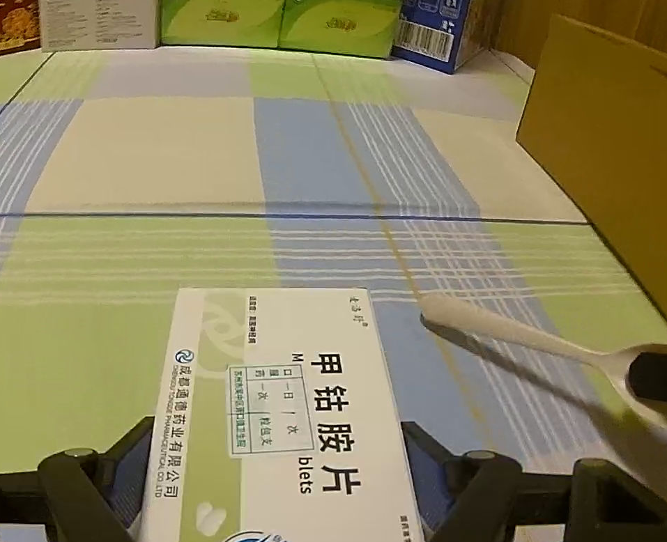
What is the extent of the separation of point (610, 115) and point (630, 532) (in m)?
0.35

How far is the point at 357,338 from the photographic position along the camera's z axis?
0.541 feet

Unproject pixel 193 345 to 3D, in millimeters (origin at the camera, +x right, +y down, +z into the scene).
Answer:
(-43, 23, 156)

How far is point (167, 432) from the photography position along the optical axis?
128 millimetres

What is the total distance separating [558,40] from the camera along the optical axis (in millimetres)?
377

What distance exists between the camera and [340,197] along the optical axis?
0.33 meters

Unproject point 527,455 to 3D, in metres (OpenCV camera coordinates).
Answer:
(0.083, 0.076, 0.199)

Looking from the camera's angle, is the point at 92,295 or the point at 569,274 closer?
the point at 92,295

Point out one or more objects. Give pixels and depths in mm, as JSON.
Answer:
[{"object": "white medicine box", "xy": [286, 419], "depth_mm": 137}]

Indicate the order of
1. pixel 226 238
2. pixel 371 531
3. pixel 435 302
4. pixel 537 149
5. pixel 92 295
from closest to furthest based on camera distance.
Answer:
pixel 371 531 < pixel 92 295 < pixel 435 302 < pixel 226 238 < pixel 537 149

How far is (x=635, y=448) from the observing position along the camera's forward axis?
20.9 centimetres

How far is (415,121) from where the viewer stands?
0.44 m

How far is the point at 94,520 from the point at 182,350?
0.09 m

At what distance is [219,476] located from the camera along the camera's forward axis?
119mm

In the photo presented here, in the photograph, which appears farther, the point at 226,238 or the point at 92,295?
the point at 226,238

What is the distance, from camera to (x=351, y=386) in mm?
148

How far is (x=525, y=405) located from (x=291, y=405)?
0.13m

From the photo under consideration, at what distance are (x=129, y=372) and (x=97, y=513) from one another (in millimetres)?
136
